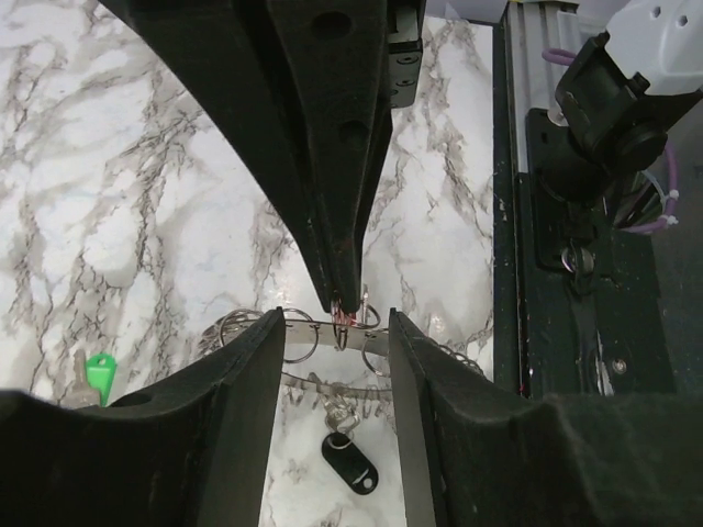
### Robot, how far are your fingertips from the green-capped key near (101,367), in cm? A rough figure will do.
26 cm

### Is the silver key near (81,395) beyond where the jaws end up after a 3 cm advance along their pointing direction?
yes

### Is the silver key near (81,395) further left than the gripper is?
yes

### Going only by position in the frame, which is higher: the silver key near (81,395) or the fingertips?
the fingertips

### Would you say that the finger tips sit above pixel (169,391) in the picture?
yes

